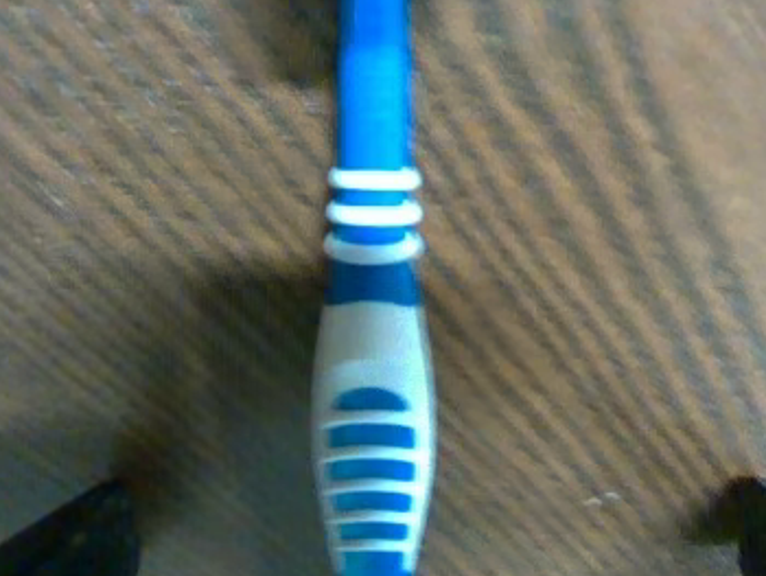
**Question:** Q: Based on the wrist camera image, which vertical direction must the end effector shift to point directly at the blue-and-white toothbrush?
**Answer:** Up

